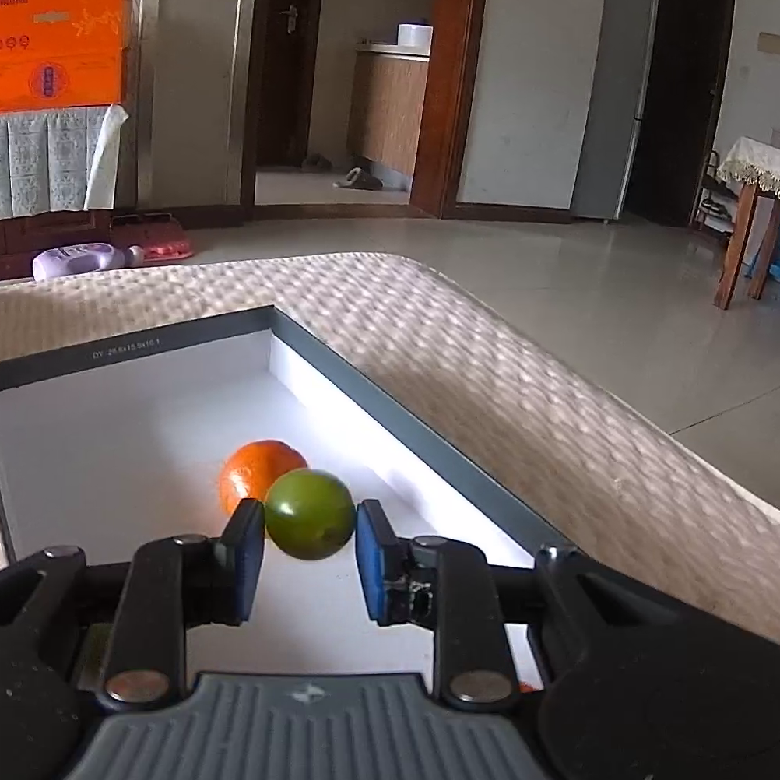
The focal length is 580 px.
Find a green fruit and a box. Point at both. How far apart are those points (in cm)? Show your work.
Green fruit: at (310, 509), depth ~ 14.3 cm
Box: at (54, 38), depth ~ 127.5 cm
Offset across the image ~ 118.2 cm
Depth offset = 127.5 - 14.3 = 113.2 cm
Straight-line distance = sqrt(offset across the image**2 + depth offset**2) = sqrt(118.2**2 + 113.2**2) = 163.7 cm
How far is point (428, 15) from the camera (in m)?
3.165
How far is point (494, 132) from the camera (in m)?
2.473
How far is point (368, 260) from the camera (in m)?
0.554
